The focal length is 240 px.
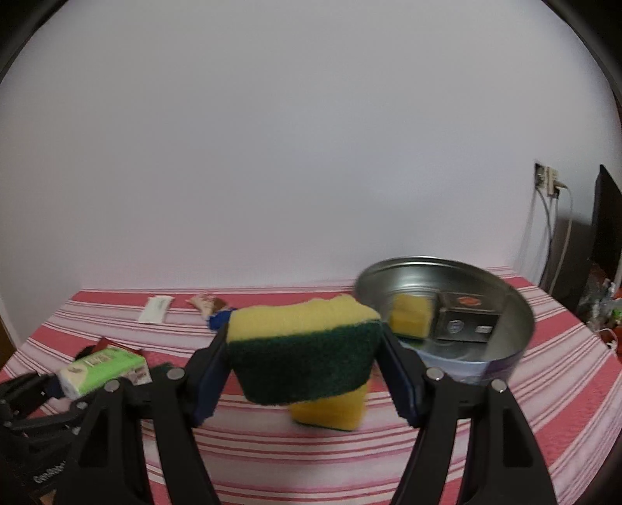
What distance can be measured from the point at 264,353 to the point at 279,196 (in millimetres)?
333

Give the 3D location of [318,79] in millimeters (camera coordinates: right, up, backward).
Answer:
(26, 304, -305)

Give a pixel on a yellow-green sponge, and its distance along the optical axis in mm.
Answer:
[303,342], 91 mm

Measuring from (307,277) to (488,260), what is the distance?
44.9cm

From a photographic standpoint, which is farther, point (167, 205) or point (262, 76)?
point (167, 205)

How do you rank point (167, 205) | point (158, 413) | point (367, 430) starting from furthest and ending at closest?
point (167, 205) → point (367, 430) → point (158, 413)

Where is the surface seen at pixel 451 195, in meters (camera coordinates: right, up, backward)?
(0.296, 0.139, -0.395)

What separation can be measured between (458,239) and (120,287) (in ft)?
2.509

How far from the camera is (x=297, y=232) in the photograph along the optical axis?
413 millimetres

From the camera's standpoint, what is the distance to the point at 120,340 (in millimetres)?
278

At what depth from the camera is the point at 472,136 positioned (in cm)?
34.6

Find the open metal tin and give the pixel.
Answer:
(501, 361)

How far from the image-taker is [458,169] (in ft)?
1.228

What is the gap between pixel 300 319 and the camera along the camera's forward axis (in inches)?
3.96

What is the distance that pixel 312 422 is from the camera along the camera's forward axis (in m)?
0.175

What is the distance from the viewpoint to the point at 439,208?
40.5cm

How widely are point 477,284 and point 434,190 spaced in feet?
0.631

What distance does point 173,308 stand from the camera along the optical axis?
0.369 metres

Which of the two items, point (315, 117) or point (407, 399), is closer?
point (407, 399)
